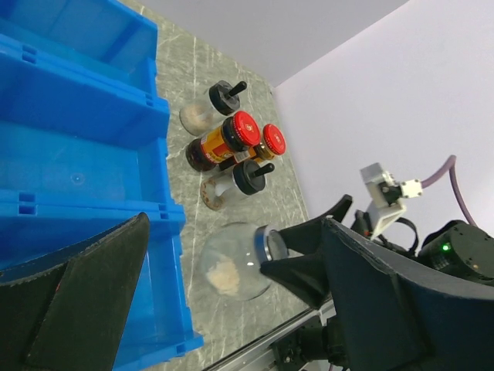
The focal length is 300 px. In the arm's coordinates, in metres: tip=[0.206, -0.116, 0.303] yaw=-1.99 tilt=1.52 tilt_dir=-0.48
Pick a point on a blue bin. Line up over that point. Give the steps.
Blue bin: pixel (85, 117)
Where the gripper would land: (25, 309)
Gap right in the image: about -0.035 m (as if seen from straight overhead; perspective puts the point's pixel right of the landing spot)
Gap up in the image: about 0.218 m
Image right, in the arm's axes = (cos(yaw), sin(yaw)) = (cos(-1.99), sin(-1.99)) = (-0.407, -0.913)
Image up, in the arm's axes = (-sin(yaw), cos(yaw)) = (0.913, -0.407)
Move = gap right * image right + gap up * image up = -0.035 * (-0.407, -0.913) + 0.218 * (0.913, -0.407) = (0.213, -0.057) m
New position = tip + move = (0.206, -0.116) + (0.213, -0.057) = (0.419, -0.173) m
Length of the move = sqrt(0.213^2 + (-0.057)^2) = 0.220 m
Already lined up (within 0.02 m)? 0.220 >= 0.02, so no
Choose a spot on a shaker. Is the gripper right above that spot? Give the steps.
Shaker: pixel (218, 102)
Where the gripper would land: (25, 309)
Gap right in the image: about 0.140 m
Gap up in the image: about 0.369 m
Image right, in the arm's axes = (cos(yaw), sin(yaw)) = (cos(-1.99), sin(-1.99)) = (-0.407, -0.913)
Image up, in the arm's axes = (-sin(yaw), cos(yaw)) = (0.913, -0.407)
Move = gap right * image right + gap up * image up = 0.140 * (-0.407, -0.913) + 0.369 * (0.913, -0.407) = (0.280, -0.278) m
New position = tip + move = (0.206, -0.116) + (0.280, -0.278) = (0.486, -0.394) m
Length of the move = sqrt(0.280^2 + (-0.278)^2) = 0.395 m
Lined up (within 0.02 m)? 0.395 >= 0.02, so no
